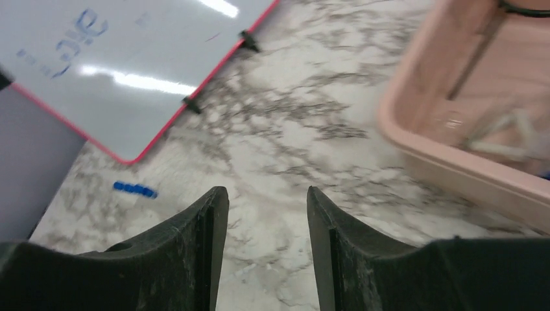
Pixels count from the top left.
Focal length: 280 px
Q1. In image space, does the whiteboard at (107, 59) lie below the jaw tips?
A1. No

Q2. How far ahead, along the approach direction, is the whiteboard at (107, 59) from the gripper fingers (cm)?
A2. About 32.4 cm

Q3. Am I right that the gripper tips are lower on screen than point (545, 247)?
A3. No

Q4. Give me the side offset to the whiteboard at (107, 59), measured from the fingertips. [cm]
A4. Left 26.3 cm

